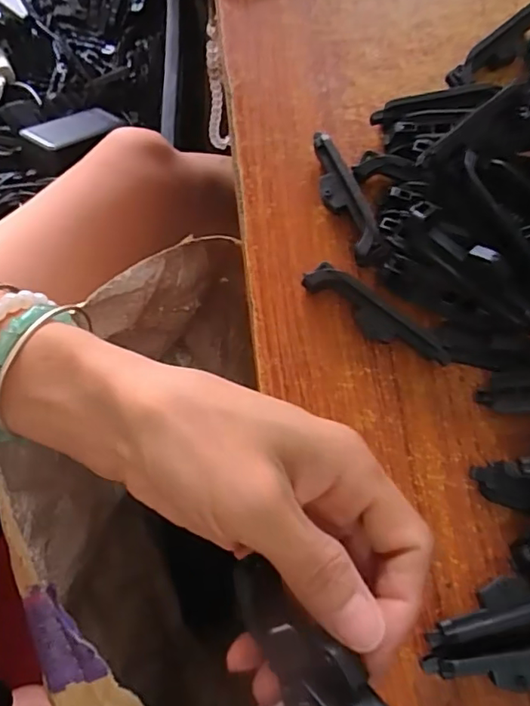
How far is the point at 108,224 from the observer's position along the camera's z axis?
41.8 centimetres

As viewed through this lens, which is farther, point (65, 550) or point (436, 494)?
point (65, 550)

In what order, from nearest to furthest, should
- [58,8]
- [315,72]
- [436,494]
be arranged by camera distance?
[436,494], [315,72], [58,8]

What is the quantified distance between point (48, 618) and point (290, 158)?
0.866ft

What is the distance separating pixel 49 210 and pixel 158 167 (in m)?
0.089

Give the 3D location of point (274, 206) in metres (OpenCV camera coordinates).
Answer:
(0.005, -0.077, 0.291)

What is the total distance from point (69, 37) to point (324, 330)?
72.3 centimetres

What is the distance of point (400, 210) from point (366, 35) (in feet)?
0.420

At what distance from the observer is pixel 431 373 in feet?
0.858

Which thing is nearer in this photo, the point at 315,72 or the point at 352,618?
the point at 352,618

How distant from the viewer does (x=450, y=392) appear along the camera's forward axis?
10.19 inches

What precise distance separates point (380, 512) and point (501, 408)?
10.2cm

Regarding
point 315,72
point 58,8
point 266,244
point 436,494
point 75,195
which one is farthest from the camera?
point 58,8

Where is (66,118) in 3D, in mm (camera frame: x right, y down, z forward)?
(-238, -281, 661)

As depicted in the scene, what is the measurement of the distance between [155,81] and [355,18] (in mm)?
467

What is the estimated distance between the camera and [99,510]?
1.184ft

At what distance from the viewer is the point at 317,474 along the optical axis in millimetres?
174

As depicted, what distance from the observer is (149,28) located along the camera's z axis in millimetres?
756

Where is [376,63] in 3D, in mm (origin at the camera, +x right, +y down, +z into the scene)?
(64, -167, 319)

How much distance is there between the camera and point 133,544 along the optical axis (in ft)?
1.388

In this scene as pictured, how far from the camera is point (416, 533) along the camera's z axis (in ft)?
0.578

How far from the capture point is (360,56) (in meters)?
0.320

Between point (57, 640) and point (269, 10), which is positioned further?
point (269, 10)
